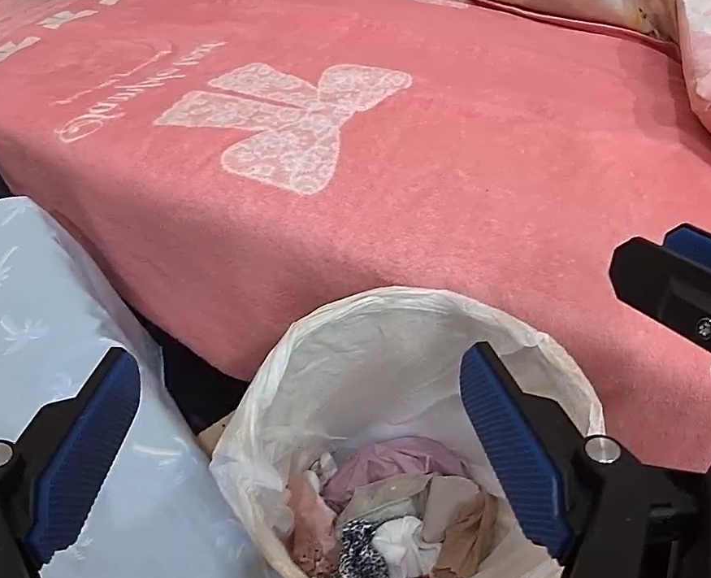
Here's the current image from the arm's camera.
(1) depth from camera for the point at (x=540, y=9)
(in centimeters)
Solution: 76.9 centimetres
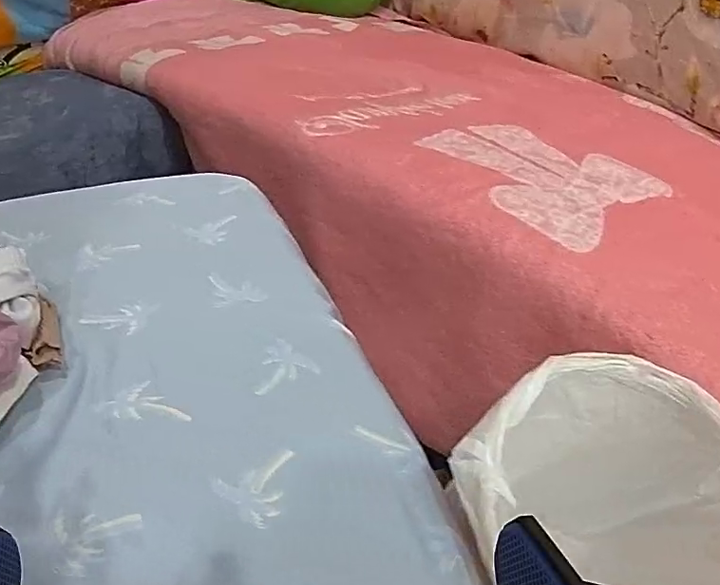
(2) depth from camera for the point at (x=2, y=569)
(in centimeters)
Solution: 8.6 centimetres
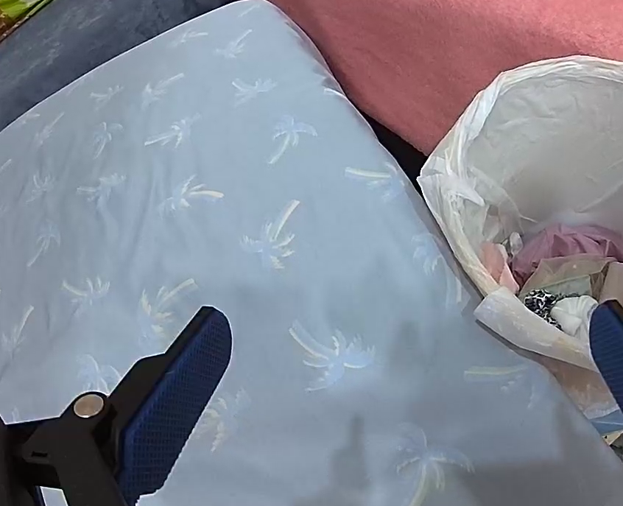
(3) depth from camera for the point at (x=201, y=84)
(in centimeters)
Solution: 43.4 centimetres
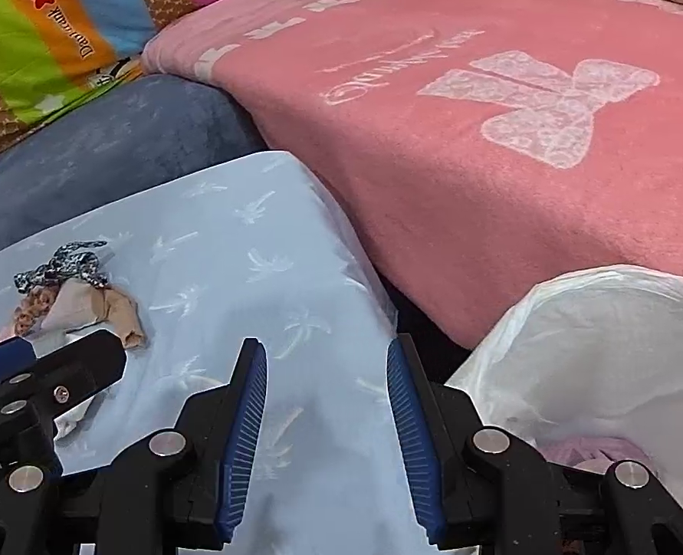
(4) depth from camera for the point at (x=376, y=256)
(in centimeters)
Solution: 61.5 centimetres
